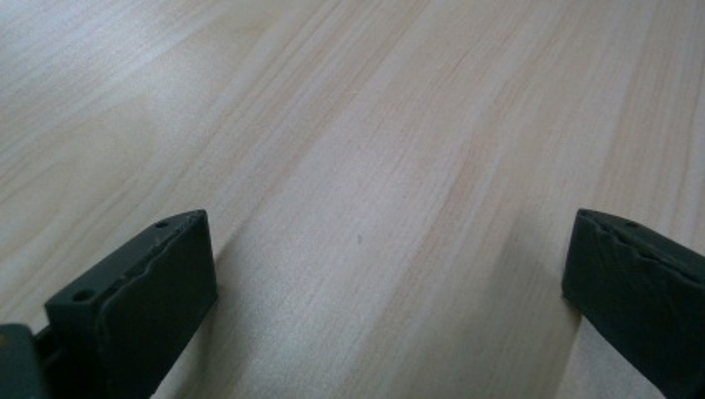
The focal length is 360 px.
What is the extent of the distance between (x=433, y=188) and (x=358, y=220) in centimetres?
2.5

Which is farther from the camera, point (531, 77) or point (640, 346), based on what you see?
point (531, 77)

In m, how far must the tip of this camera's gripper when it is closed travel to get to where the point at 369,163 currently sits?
0.019

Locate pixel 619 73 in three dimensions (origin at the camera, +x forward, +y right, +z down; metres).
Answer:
(0.133, 0.099, -0.047)

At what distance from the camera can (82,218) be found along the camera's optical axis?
10.7 centimetres

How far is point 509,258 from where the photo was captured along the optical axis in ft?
0.334

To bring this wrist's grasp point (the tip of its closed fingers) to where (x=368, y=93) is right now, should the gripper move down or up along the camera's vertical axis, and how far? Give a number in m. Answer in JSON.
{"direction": "up", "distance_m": 0.045}

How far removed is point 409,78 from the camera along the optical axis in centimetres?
13.1

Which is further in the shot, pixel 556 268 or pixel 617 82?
pixel 617 82

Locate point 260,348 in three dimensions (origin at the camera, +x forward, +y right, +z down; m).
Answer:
(0.091, -0.023, 0.038)

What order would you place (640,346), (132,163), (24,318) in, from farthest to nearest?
(132,163)
(24,318)
(640,346)

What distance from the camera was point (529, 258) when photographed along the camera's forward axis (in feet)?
0.334

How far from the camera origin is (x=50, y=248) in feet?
0.336

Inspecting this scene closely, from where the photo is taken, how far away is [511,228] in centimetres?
10.6

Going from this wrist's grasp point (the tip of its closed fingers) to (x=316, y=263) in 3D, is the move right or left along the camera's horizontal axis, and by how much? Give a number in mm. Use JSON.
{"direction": "left", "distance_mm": 20}

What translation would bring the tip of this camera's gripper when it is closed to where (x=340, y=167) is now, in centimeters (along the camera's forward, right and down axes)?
(0.1, -1.4, -1.8)

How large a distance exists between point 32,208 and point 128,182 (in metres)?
0.028

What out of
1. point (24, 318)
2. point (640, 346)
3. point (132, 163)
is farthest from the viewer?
point (132, 163)

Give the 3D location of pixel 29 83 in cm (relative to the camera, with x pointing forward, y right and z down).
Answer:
(12.9, -11.7, -4.2)

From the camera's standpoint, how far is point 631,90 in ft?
0.424

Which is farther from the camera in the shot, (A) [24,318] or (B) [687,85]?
(B) [687,85]

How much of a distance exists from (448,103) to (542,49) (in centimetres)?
4.9

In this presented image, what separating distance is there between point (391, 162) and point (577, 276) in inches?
2.35

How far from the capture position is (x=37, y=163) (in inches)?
4.51

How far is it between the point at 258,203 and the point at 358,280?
0.124ft

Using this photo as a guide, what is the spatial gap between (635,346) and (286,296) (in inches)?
3.00

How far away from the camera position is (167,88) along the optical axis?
5.07 inches
